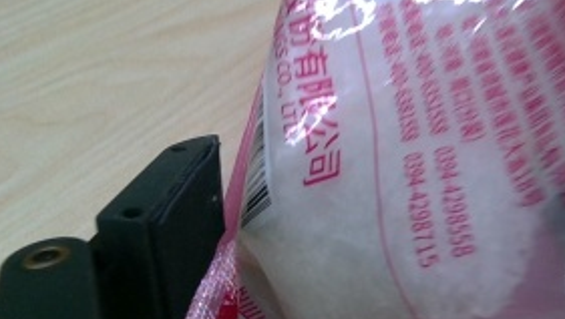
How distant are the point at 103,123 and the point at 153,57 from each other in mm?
32

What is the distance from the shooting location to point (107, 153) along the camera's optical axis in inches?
5.78

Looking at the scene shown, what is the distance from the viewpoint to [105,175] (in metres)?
0.14

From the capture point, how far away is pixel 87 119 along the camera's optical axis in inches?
6.12

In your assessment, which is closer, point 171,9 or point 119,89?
point 119,89

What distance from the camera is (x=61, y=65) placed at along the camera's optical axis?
170 mm

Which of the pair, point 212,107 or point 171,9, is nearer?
point 212,107

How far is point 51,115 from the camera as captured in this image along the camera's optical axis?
15.8 cm

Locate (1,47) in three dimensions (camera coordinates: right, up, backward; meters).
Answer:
(-0.105, 0.042, -0.179)

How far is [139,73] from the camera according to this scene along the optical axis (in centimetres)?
16.4

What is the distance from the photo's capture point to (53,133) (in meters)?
0.15

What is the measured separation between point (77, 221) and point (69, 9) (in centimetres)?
9.8

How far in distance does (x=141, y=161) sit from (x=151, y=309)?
85 mm

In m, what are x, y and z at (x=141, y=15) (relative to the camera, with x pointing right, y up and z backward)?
(-0.055, 0.057, -0.181)

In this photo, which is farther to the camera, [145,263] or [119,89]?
[119,89]

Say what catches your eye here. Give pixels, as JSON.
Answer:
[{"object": "bag", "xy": [435, 155]}]

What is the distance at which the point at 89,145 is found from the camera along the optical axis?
150 mm

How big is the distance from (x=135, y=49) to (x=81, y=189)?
5.9 centimetres
